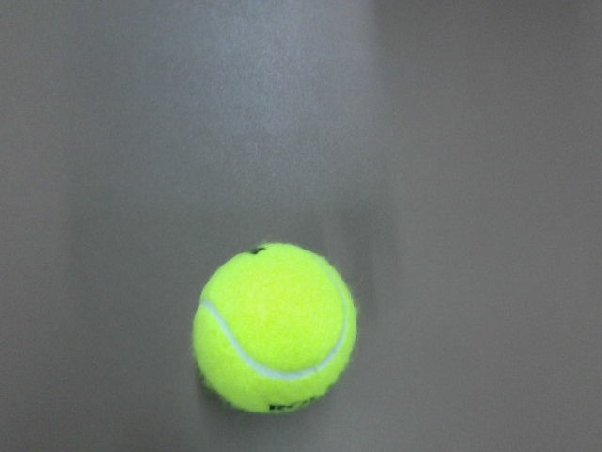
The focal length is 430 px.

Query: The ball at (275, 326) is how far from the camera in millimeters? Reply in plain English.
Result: Depth: 153 millimeters.
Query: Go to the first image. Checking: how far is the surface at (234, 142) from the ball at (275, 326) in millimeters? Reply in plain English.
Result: 113 millimeters or so.
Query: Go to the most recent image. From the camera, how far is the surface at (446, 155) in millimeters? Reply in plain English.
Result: It's about 243 millimeters away.
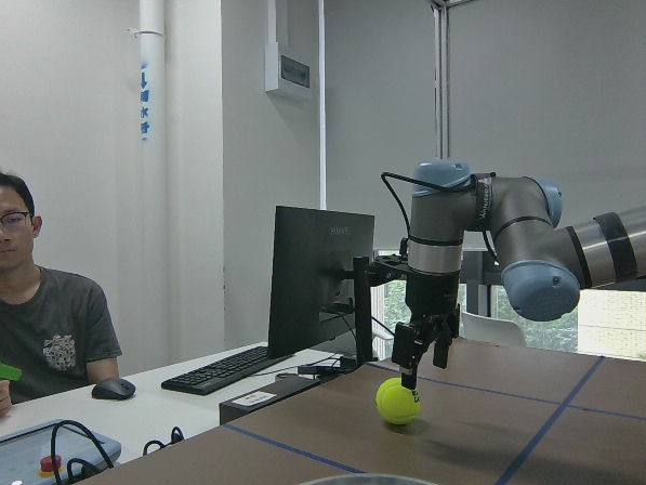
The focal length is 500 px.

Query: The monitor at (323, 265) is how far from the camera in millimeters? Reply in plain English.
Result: Somewhere near 1196 millimeters.
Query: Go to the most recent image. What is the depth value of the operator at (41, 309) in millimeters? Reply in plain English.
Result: Roughly 1285 millimeters from the viewpoint.
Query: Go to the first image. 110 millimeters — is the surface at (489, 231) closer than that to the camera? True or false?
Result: false
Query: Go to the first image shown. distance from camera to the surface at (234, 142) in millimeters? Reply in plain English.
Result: It's 229 millimeters away.
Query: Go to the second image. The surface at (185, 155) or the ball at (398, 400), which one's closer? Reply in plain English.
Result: The ball at (398, 400) sits closer.
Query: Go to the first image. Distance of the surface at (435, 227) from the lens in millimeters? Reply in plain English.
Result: I'd estimate 234 millimeters.
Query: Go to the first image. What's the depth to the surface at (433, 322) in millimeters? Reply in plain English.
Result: I'd say 224 millimeters.
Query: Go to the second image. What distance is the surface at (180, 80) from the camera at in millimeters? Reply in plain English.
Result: Close to 2514 millimeters.
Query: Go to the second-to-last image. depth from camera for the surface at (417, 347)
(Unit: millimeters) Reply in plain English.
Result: 221 millimeters, roughly.
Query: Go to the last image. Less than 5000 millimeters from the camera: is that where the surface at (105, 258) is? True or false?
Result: true
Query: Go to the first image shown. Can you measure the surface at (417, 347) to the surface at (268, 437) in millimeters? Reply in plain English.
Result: Just about 85 millimeters.
